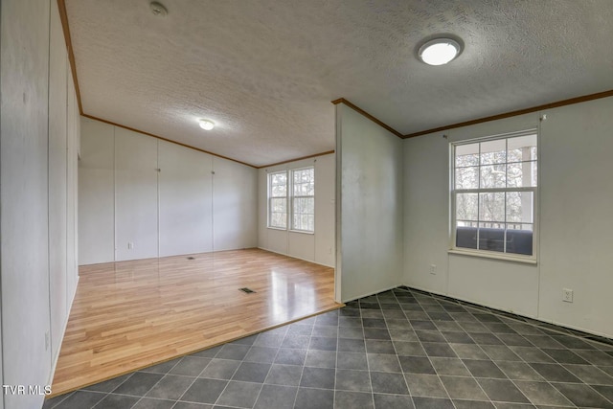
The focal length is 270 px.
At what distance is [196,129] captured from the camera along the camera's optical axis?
5355 millimetres

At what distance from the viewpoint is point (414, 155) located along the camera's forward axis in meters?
4.09

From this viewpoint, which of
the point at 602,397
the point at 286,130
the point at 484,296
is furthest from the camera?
the point at 286,130

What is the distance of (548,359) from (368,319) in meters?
1.49

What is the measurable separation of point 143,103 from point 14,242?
12.7 feet

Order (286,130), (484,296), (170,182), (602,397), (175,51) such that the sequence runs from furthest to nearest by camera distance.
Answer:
1. (170,182)
2. (286,130)
3. (484,296)
4. (175,51)
5. (602,397)

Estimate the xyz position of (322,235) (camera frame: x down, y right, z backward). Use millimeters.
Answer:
(644, 332, -5711)

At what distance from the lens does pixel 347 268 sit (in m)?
3.45

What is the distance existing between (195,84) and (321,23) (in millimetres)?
2017

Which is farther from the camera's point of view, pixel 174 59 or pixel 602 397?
pixel 174 59

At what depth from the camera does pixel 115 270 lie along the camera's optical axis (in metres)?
4.99

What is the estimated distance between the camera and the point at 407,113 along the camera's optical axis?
3467mm

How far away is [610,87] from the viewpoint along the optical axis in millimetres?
2514

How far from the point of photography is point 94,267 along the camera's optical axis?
17.0 feet

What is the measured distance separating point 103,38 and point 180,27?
1.03 m

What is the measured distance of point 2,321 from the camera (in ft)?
3.46

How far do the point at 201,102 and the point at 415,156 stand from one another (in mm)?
3260

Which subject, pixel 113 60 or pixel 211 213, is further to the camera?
pixel 211 213

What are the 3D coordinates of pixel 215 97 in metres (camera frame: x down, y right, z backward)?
(-1.47, -1.25, -3.72)

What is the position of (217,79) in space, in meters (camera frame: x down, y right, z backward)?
(-1.48, -1.05, -3.21)

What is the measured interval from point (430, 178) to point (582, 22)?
222 centimetres

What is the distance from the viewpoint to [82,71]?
3514 millimetres

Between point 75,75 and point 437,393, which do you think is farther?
point 75,75
